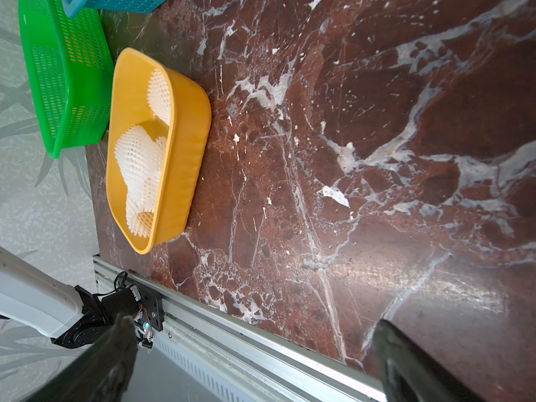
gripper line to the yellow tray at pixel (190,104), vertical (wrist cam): Up: 51 mm.
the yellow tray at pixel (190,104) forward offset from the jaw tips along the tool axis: 220 mm.
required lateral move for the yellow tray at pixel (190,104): Left.
